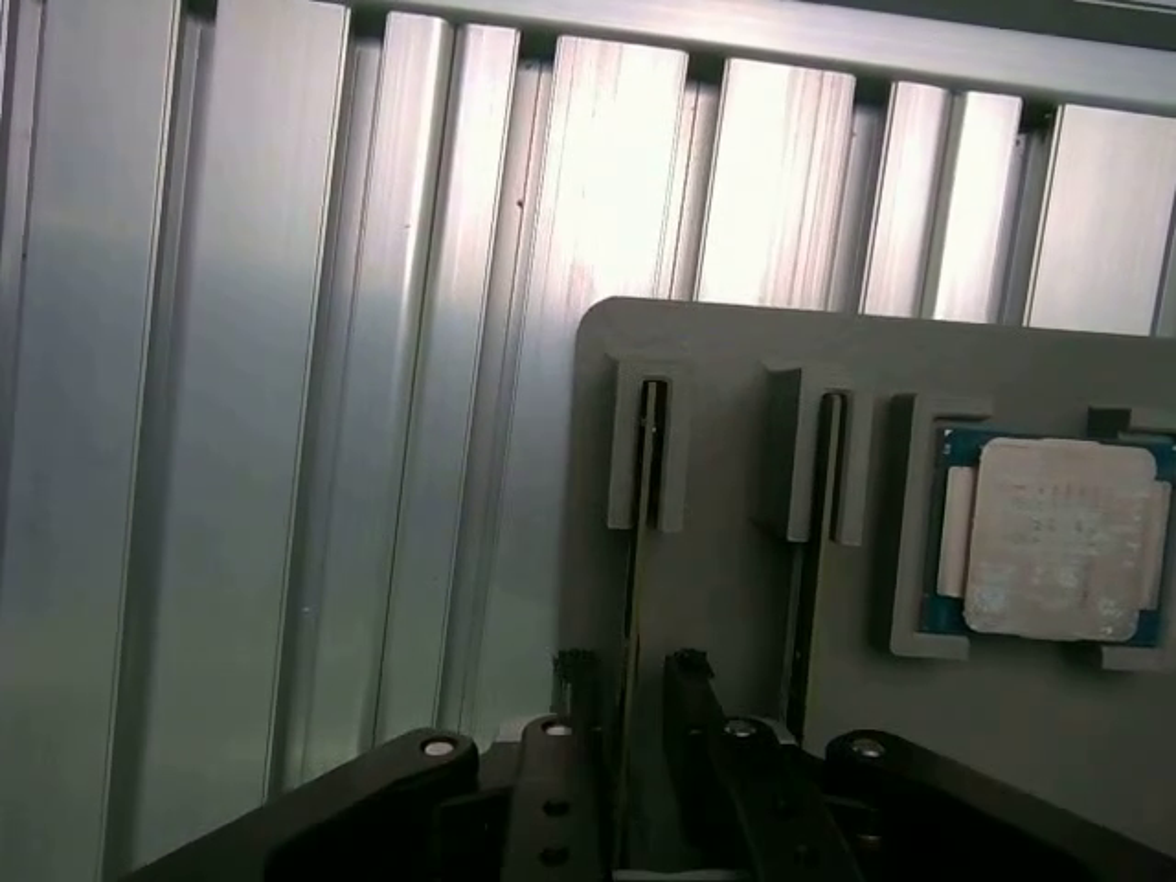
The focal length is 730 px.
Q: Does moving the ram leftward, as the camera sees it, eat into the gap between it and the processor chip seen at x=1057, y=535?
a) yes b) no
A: b) no
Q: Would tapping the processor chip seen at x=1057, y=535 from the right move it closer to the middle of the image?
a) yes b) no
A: a) yes
